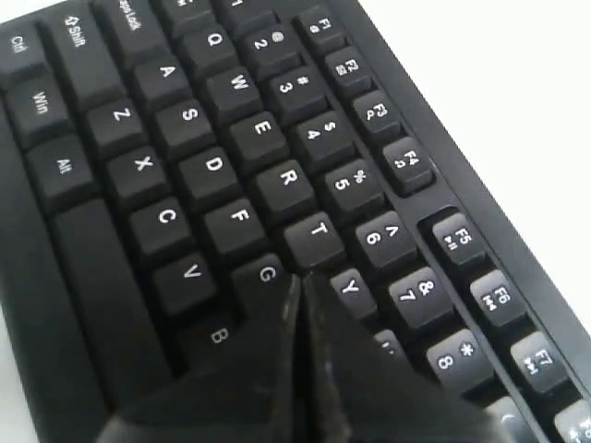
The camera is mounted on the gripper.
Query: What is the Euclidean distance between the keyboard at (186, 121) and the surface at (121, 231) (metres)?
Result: 0.04 metres
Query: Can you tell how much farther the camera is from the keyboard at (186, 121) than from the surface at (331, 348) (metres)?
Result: 0.07 metres
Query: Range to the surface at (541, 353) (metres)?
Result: 0.12 metres
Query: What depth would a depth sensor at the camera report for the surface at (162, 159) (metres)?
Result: 0.14 metres
